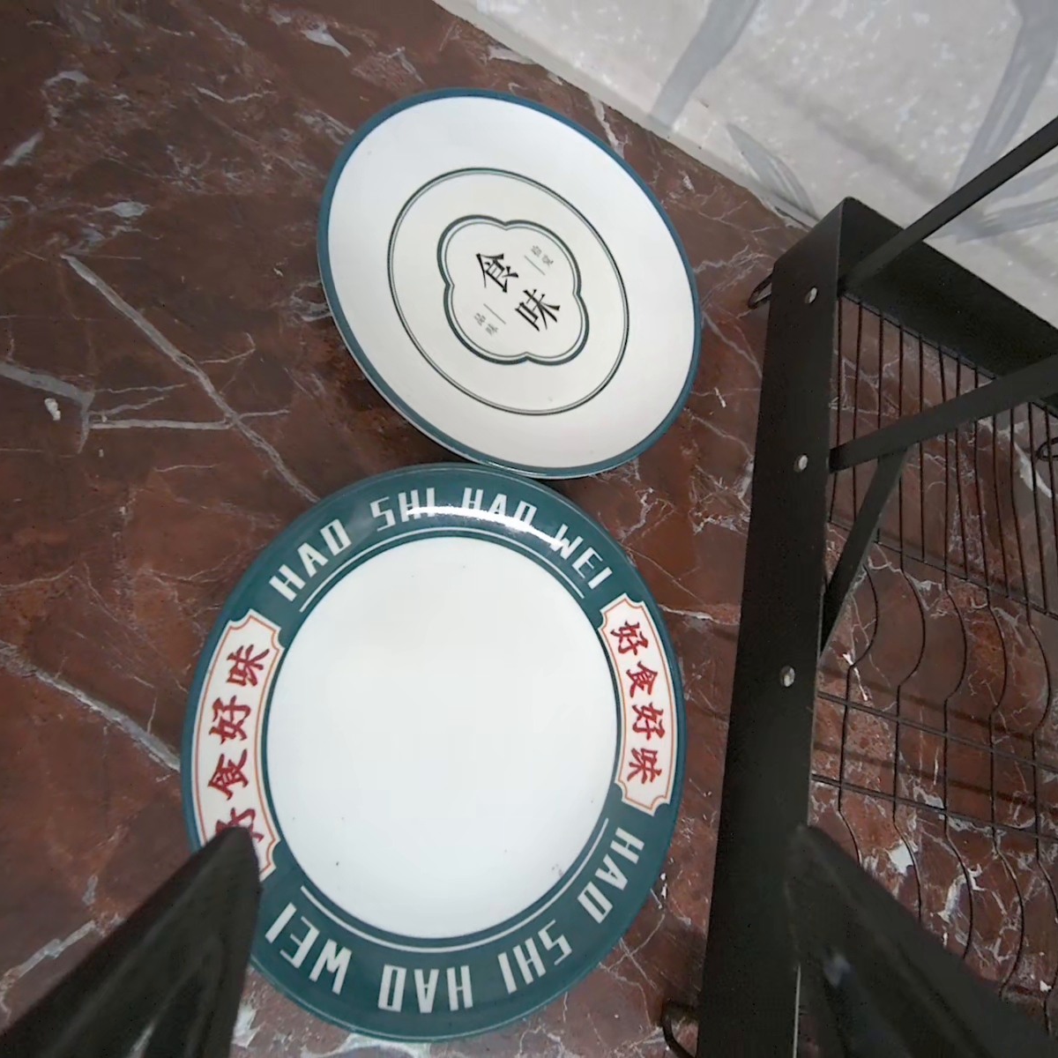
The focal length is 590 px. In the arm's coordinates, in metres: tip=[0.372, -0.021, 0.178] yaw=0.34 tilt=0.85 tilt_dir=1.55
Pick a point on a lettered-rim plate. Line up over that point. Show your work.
Lettered-rim plate: pixel (394, 986)
Where the gripper would land: (380, 786)
Gap right in the picture ~ 0.008 m
Gap up in the picture ~ -0.061 m
Picture right, in the arm's axes = (cos(yaw), sin(yaw)) = (cos(0.34), sin(0.34)) = (0.943, 0.333)
Picture up, in the arm's axes = (-sin(yaw), cos(yaw)) = (-0.333, 0.943)
Move = gap right * picture right + gap up * picture up = 0.008 * (0.943, 0.333) + (-0.061) * (-0.333, 0.943) = (0.028, -0.055) m
New position = tip + move = (0.372, -0.021) + (0.028, -0.055) = (0.400, -0.076) m
Length of the move = sqrt(0.028**2 + (-0.055)**2) = 0.062 m
Already lined up (within 0.02 m)? 0.062 >= 0.02, so no
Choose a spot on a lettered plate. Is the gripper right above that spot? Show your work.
Lettered plate: pixel (435, 725)
Where the gripper would land: (380, 786)
Gap right in the picture ~ 0.021 m
Gap up in the picture ~ 0.021 m
Picture right, in the arm's axes = (cos(yaw), sin(yaw)) = (cos(0.34), sin(0.34)) = (0.943, 0.333)
Picture up, in the arm's axes = (-sin(yaw), cos(yaw)) = (-0.333, 0.943)
Move = gap right * picture right + gap up * picture up = 0.021 * (0.943, 0.333) + 0.021 * (-0.333, 0.943) = (0.013, 0.027) m
New position = tip + move = (0.372, -0.021) + (0.013, 0.027) = (0.385, 0.006) m
Length of the move = sqrt(0.013**2 + 0.027**2) = 0.030 m
Lined up (within 0.02 m)? 0.030 >= 0.02, so no
